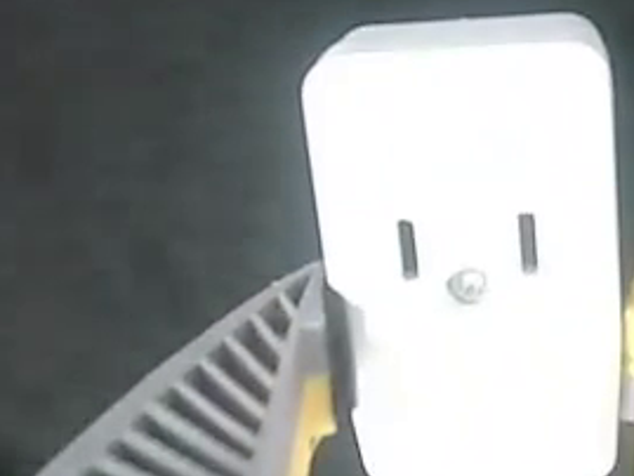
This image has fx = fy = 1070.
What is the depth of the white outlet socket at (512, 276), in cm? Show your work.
Physical size ~ 3.2 cm
Edges: (330, 288), (619, 270)
Apparent size = sqrt((619 - 330)**2 + (288 - 270)**2) = 290 px
Distance = focal length * physical size / apparent size = 1070 * 3.2 / 290 = 11.8 cm
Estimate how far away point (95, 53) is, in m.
0.121
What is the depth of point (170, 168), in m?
0.126
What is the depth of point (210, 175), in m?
0.126
